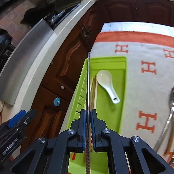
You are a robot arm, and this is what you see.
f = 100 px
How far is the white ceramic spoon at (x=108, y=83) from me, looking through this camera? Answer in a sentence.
Its depth is about 24.2 cm.
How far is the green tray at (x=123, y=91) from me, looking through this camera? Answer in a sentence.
Its depth is about 22.9 cm.
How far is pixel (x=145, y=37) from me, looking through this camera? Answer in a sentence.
Its depth is about 27.7 cm.
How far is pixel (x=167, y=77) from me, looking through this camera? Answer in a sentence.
Its depth is about 19.1 cm.
